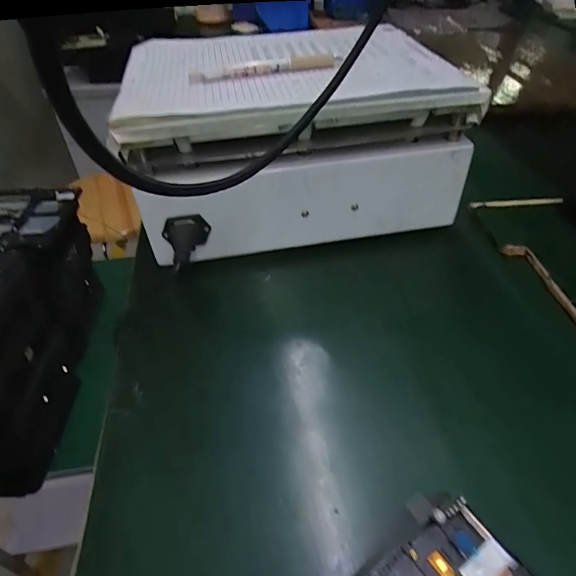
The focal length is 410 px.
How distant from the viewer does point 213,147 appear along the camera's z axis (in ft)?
1.099

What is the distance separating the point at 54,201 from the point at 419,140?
50.6 centimetres

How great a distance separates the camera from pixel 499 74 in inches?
58.65

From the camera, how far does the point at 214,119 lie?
1.043 feet

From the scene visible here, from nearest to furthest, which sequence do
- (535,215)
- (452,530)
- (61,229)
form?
(452,530) < (535,215) < (61,229)

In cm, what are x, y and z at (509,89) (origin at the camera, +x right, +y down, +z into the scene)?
(77.3, -69.3, 143.5)

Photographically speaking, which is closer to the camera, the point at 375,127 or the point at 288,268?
the point at 375,127

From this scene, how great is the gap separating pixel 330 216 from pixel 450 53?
37.70 inches

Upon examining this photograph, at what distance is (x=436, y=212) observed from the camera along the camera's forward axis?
0.409 meters

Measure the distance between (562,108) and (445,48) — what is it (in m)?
0.549

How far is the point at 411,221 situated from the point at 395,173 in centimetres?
6.1

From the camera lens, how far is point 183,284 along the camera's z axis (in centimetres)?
39.5

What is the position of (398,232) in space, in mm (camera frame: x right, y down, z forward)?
(113, -56, 419)

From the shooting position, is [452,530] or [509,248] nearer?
[452,530]

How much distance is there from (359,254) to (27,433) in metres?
0.390

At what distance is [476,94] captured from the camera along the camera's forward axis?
0.327 metres

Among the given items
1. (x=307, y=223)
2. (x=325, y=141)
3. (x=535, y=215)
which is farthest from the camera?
(x=535, y=215)

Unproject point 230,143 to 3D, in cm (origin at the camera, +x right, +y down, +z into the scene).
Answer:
(-4.6, -11.6, 32.9)

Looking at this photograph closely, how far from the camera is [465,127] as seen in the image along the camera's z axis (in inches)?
14.04

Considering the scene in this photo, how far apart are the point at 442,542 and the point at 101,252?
0.993 m

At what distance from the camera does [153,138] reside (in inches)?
12.57

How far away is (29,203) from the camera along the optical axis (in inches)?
23.24

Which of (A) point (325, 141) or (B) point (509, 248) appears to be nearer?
(A) point (325, 141)
